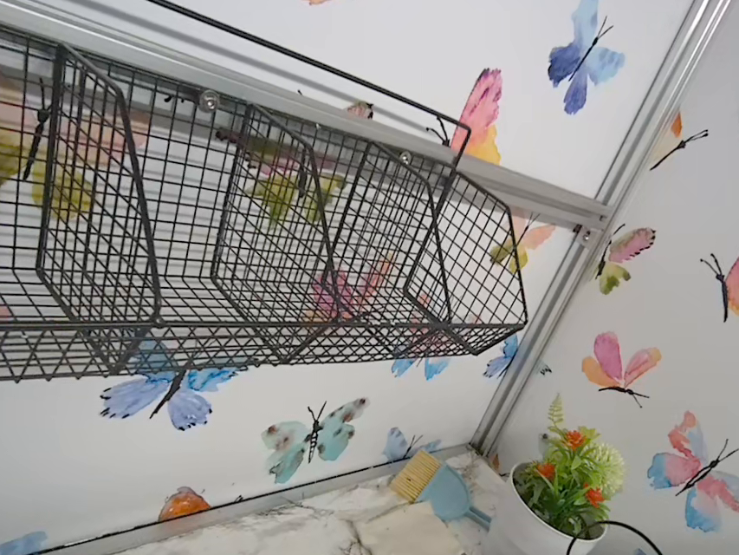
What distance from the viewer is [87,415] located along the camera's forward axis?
0.497m

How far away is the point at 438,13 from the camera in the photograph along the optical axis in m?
0.524

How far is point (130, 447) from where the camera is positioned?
0.537 meters

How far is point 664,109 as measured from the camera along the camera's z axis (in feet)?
2.566

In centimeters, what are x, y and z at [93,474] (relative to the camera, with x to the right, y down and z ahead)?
(-24.3, 16.8, 52.7)

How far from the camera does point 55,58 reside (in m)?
0.352

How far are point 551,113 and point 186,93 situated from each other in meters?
0.429

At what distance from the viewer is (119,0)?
37.3 centimetres

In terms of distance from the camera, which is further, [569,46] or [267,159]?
[569,46]

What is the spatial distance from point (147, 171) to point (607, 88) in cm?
55.6

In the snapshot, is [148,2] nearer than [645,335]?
Yes

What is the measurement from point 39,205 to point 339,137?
21.7 centimetres

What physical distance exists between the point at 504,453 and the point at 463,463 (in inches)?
4.93

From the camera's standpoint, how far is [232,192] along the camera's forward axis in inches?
18.17

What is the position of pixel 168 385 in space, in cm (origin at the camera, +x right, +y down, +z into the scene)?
(-17.8, 9.5, 53.7)

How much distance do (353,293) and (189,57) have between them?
258 mm

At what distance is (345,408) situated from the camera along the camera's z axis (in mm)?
716

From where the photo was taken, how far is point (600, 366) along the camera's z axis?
2.766 ft

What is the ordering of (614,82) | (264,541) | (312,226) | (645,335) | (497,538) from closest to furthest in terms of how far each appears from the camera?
(312,226), (264,541), (497,538), (614,82), (645,335)

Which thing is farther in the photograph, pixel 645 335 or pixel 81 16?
pixel 645 335

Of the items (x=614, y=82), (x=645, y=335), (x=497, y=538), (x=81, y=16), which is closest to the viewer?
(x=81, y=16)

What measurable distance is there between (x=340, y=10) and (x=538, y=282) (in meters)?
0.506

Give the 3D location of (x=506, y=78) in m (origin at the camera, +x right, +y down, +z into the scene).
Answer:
(0.142, -0.182, 0.611)
